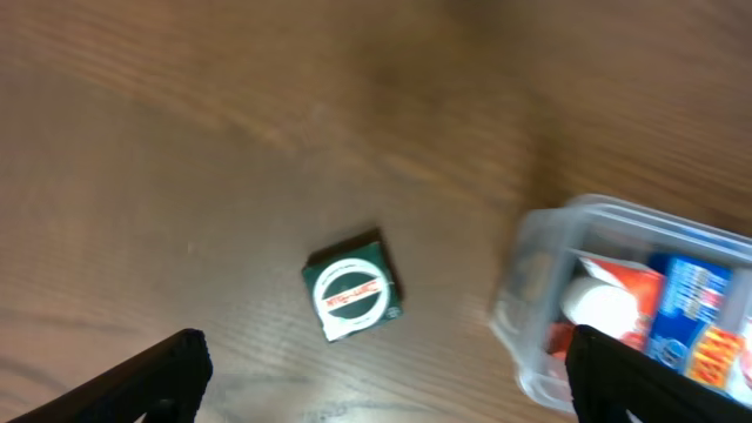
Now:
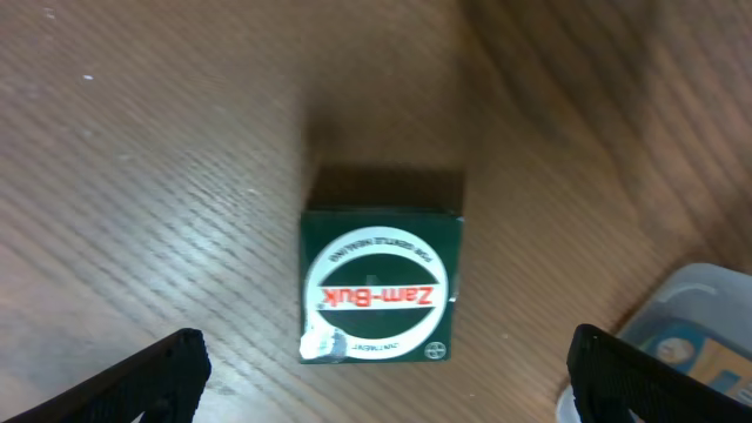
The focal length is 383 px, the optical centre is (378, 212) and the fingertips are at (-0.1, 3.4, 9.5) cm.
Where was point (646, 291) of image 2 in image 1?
[509, 239]
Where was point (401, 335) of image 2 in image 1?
[371, 310]
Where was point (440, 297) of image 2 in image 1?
[382, 284]
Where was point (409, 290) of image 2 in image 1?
[366, 286]
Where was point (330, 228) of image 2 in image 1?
[316, 271]
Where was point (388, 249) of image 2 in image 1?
[346, 270]
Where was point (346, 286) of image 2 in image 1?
[334, 295]
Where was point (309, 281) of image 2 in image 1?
[316, 299]
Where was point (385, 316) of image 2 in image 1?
[359, 303]
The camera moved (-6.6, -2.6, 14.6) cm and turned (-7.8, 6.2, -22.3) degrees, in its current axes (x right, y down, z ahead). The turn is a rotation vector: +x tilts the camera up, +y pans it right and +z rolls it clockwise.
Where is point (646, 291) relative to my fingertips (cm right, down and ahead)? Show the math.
In image 1: (509, 239)
Lens distortion: small
Corrected for the turn = (509, 239) rotated by (7.8, -6.2, 22.3) degrees = (455, 226)
Parallax in x = 455 − 646 = -191 px
Pixels from centre = 455 − 378 = 77 px
Depth = (focal length × move right − pixels from centre × move ahead) ÷ parallax = (383 × (-6.6) − 77 × 14.6) ÷ (-191) = (-2527.8 − 1124.2) ÷ (-191) = -3652 ÷ (-191) = 19.1 cm
Right of the camera ≈ 13.6 cm
Down from the camera ≈ 4.0 cm
Offset = (right, down, depth) − fingertips = (13.6, 4.0, 19.1) − (-0.1, 3.4, 9.5) = (13.7, 0.6, 9.6) cm
If I closed now, would that point be between the fingertips? no
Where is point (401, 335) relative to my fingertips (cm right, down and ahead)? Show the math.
In image 1: (371, 310)
Lens distortion: small
Corrected for the turn = (371, 310) rotated by (7.8, -6.2, 22.3) degrees = (304, 240)
Parallax in x = 304 − 401 = -97 px
Pixels from centre = 304 − 378 = -74 px
Depth = (focal length × move right − pixels from centre × move ahead) ÷ parallax = (383 × (-6.6) − (-74) × 14.6) ÷ (-97) = (-2527.8 − (-1080.4)) ÷ (-97) = -1447.4 ÷ (-97) = 14.9 cm
Right of the camera = (x − centre x) × depth ÷ focal length = (401 − 378) × 14.9 ÷ 383 = 0.9 cm
Down from the camera = (y − centre y) × depth ÷ focal length = (335 − 212) × 14.9 ÷ 383 = 4.8 cm
Offset = (right, down, depth) − fingertips = (0.9, 4.8, 14.9) − (-0.1, 3.4, 9.5) = (1.0, 1.4, 5.4) cm
If I closed now, would that point be between the fingertips? no
